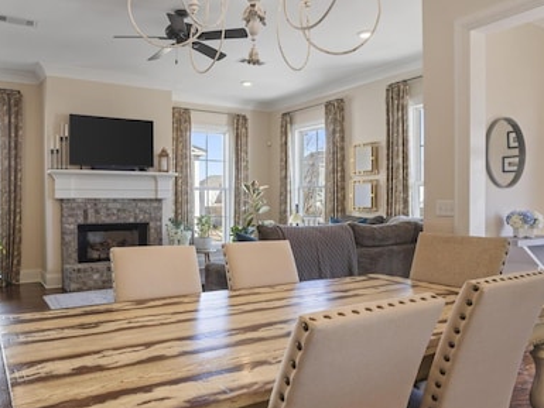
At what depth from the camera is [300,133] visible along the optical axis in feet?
24.8

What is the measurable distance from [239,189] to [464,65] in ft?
15.2

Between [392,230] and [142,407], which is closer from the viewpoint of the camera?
[142,407]

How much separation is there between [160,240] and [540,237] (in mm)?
4380

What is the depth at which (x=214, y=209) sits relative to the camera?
7.47 m

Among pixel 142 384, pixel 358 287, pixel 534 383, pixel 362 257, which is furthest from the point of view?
pixel 362 257

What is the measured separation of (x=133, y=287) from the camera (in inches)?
74.7

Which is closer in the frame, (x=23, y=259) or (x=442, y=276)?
(x=442, y=276)

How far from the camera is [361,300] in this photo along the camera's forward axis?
6.42ft

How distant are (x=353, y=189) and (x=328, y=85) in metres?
1.60

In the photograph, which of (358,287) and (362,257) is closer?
(358,287)

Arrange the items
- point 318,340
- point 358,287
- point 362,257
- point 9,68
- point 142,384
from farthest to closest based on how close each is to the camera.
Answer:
point 9,68 > point 362,257 > point 358,287 > point 142,384 > point 318,340

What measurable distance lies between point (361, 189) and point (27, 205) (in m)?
4.47

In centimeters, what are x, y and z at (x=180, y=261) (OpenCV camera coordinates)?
(-43, 27, 207)

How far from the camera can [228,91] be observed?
7.01 m

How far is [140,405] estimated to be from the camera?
0.87m

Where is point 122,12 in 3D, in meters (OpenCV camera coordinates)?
(-1.36, -1.74, 4.03)

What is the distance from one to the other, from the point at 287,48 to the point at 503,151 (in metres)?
2.42

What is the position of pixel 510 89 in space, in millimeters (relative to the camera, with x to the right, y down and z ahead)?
(2030, -979, 4243)

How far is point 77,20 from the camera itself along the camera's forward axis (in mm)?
4145

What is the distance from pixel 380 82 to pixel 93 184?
394cm

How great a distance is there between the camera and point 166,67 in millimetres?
5623

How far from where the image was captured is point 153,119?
629cm
